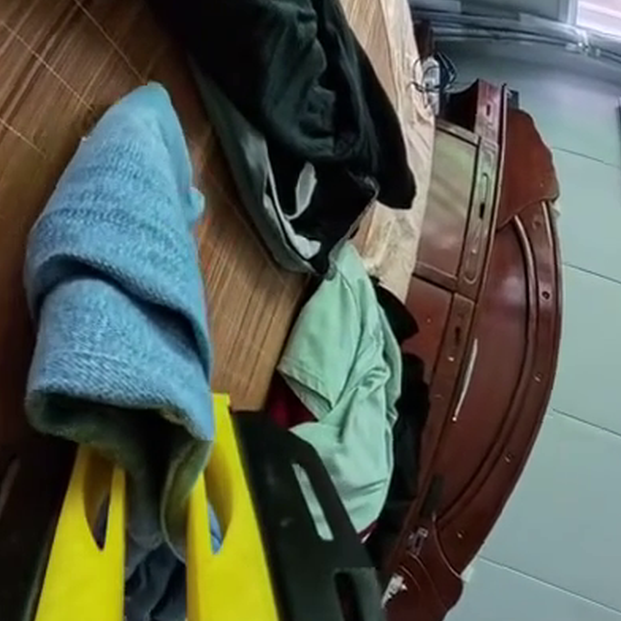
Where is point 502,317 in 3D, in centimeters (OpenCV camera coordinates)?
(85.2, 0.3, 196.4)

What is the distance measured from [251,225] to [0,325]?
0.459 metres

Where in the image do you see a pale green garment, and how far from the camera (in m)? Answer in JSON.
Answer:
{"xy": [346, 374], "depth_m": 0.958}

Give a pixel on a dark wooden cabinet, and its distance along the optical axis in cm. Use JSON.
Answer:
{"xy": [496, 311], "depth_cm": 196.7}

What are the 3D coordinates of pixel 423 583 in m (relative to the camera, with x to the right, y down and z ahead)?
(0.557, 1.097, 1.693)

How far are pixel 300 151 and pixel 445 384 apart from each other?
1.354 meters

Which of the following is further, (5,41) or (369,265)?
(369,265)

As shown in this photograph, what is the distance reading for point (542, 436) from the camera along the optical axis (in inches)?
73.76

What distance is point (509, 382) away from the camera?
6.266ft

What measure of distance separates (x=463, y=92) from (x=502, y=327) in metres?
1.242

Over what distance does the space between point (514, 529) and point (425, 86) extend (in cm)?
191.5

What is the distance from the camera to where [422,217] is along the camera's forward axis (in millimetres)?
1925

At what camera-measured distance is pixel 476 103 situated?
7.210 feet

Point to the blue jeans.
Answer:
(113, 263)

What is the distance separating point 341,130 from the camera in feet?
2.438

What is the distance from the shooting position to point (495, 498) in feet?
5.908

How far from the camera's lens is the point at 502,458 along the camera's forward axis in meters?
1.838

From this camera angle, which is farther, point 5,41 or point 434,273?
point 434,273

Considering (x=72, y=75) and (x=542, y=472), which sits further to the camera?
(x=542, y=472)

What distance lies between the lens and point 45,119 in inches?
12.60
